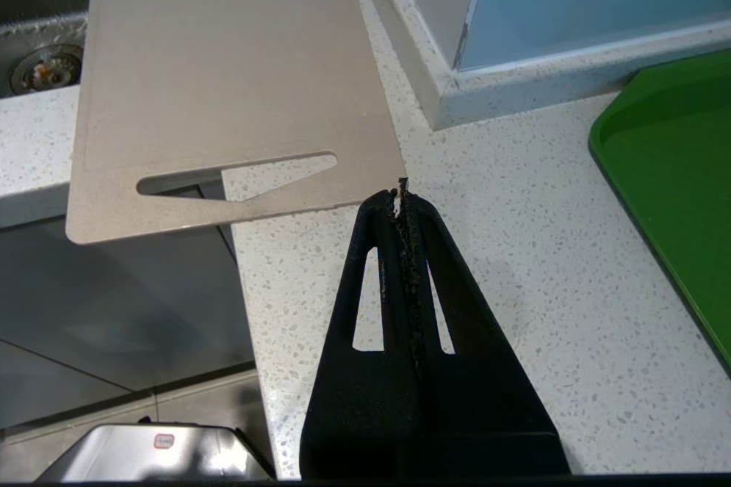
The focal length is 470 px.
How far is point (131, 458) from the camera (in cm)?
84.1
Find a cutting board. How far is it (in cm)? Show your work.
Location: (223, 76)
Opposite edges: (78, 101), (386, 101)
Apparent size = 386 - 78 = 308 px
True size ≈ 24.7 cm
Distance = focal length × true size / apparent size = 470 × 24.7 / 308 = 37.7 cm
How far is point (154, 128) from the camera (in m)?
0.37
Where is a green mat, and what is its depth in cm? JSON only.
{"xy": [724, 201], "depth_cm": 34.3}
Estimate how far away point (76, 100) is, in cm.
39.3
